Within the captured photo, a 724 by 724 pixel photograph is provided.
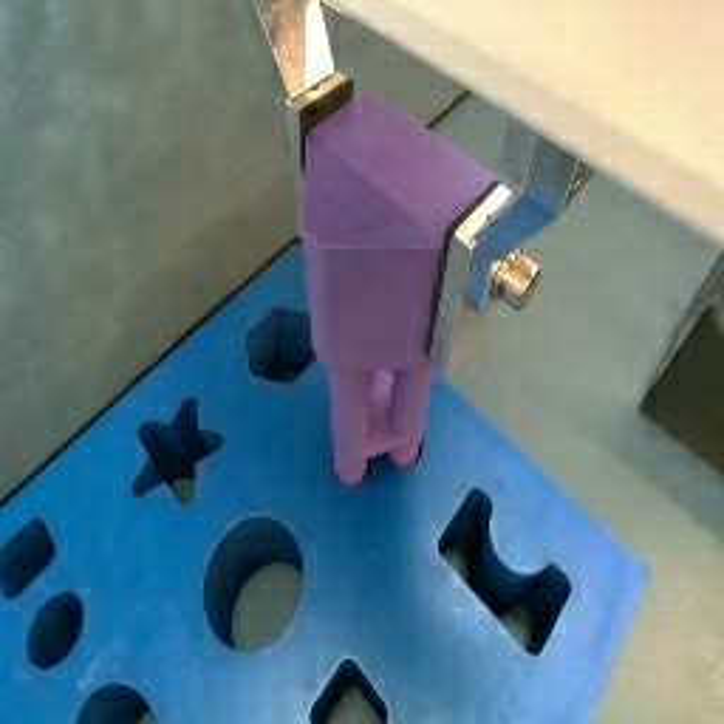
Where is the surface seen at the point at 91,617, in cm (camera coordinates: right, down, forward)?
(-10.8, 7.8, 18.1)

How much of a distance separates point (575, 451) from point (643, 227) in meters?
0.179

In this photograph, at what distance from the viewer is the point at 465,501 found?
0.656 ft

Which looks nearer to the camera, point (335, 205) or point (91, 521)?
point (335, 205)

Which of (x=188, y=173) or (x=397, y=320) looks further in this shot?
(x=188, y=173)

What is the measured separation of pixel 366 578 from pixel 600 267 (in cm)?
26.2

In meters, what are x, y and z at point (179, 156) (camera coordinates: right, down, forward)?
(-0.121, -0.109, 0.306)

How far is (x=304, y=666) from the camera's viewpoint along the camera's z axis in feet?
0.558

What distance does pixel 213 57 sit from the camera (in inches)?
12.48

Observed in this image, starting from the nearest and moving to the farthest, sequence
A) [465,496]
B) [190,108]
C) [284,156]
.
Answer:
1. [465,496]
2. [190,108]
3. [284,156]

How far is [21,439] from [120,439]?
8.6cm

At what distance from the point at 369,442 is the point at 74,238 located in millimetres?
214

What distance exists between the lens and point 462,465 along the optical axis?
0.676 feet

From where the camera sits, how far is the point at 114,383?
283 millimetres

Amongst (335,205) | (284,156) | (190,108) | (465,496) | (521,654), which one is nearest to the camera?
(335,205)

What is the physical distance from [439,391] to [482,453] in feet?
0.105

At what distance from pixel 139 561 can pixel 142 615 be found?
18mm

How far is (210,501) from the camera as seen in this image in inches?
7.96

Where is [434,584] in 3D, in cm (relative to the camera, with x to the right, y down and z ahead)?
(3.3, 6.8, 18.2)

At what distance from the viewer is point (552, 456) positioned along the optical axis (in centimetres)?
26.0

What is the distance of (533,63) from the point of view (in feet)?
0.217

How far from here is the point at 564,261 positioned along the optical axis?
33.4cm
